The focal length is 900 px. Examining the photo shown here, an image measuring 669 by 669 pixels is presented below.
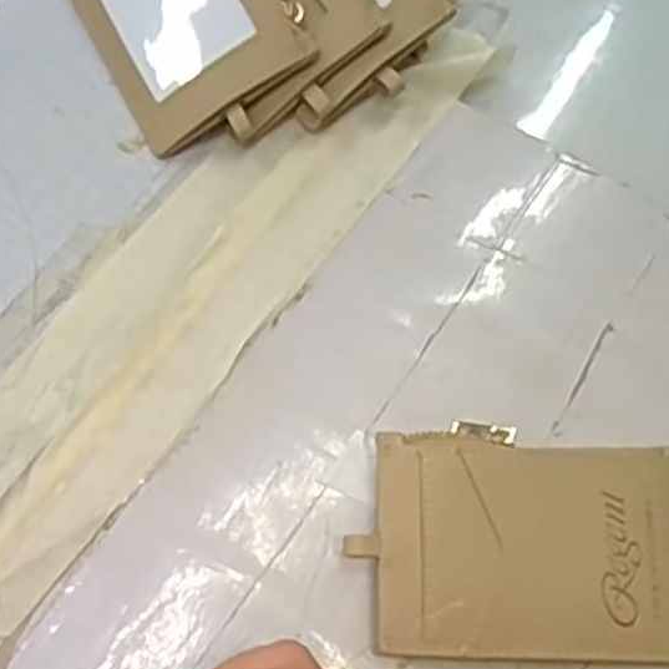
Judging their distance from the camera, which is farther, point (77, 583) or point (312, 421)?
point (312, 421)

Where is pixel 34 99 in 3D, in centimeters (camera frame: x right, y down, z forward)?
(-12.4, -9.6, 37.7)

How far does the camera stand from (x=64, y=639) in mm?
286

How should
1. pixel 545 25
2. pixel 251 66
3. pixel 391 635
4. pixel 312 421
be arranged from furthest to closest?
1. pixel 545 25
2. pixel 251 66
3. pixel 312 421
4. pixel 391 635

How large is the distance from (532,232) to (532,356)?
5.2cm

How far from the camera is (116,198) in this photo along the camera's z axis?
359 mm

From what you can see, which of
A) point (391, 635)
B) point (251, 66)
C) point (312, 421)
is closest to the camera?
point (391, 635)

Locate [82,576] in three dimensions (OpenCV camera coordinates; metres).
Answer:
(-0.086, 0.082, 0.295)

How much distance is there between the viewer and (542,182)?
37.6 cm

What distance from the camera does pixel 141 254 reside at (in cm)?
35.0

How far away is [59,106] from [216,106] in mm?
67

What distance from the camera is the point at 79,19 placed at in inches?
15.50

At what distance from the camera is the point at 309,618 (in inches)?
11.74

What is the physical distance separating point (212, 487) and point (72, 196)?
0.430ft

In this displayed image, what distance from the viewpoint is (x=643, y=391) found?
341 mm

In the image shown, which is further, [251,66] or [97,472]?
[251,66]

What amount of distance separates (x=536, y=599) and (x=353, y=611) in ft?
0.20

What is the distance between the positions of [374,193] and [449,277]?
4.6 cm

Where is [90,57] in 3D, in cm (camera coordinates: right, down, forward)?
(-10.3, -11.5, 38.7)

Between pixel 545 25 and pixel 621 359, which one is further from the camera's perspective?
pixel 545 25

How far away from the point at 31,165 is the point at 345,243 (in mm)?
129

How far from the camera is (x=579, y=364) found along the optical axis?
1.129 feet

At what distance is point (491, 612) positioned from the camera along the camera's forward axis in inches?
11.42
